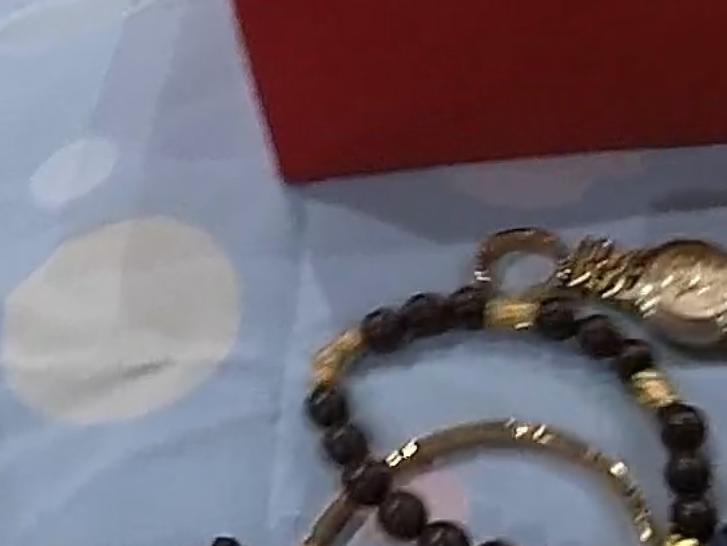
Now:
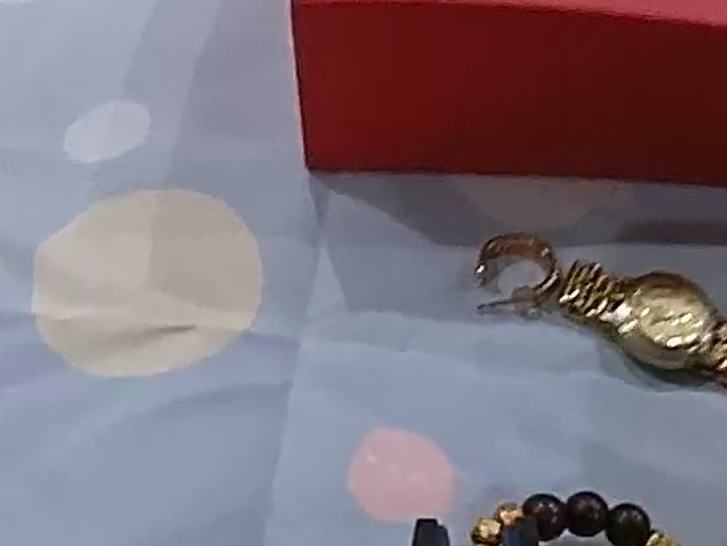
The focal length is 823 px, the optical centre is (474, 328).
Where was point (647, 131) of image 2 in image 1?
[644, 88]
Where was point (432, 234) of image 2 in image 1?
[425, 233]
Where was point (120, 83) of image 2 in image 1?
[85, 121]
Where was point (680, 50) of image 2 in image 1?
out of view
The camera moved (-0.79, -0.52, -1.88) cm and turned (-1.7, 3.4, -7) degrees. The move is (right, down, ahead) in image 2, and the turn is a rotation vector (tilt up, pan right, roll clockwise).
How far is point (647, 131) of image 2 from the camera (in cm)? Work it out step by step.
Match in image 1: (644, 88)
Lens distortion: too large to triangulate
Depth ≈ 18.0 cm
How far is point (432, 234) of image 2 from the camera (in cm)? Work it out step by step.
Match in image 1: (425, 233)
Lens distortion: small
Corrected for the turn = (425, 233) rotated by (1.7, -3.4, 7) degrees = (389, 199)
Parallax in x = 389 - 432 = -43 px
Pixels from centre = 389 - 474 = -85 px
Depth = (focal length * move right - pixels from centre * move ahead) / parallax = (823 * (-0.79) - (-85) * (-1.88)) / (-43) = (-650.17 - 159.8) / (-43) = -809.97 / (-43) = 18.8 cm
